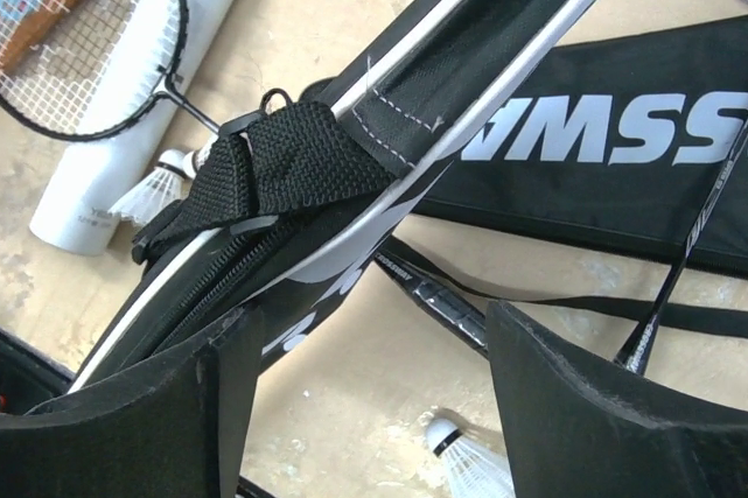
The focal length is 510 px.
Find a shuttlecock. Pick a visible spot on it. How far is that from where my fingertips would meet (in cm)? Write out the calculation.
Where the fingertips would meet: pixel (373, 309), depth ~ 15.0 cm
Shuttlecock: pixel (477, 468), depth ~ 35.4 cm
Ahead = object depth - fingertip depth = 35.4 - 15.0 = 20.4 cm
Right of the fingertips ~ 7.1 cm
Down from the fingertips ~ 13.3 cm
Total distance = sqrt(ahead**2 + right**2 + down**2) = sqrt(20.4**2 + 7.1**2 + 13.3**2) = 25.4 cm
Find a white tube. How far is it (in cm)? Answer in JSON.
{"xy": [99, 170], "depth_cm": 43.5}
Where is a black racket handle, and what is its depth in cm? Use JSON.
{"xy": [636, 353], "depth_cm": 32.2}
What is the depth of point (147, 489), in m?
0.08
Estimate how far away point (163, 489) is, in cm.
8.1
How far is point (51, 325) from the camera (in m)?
0.52
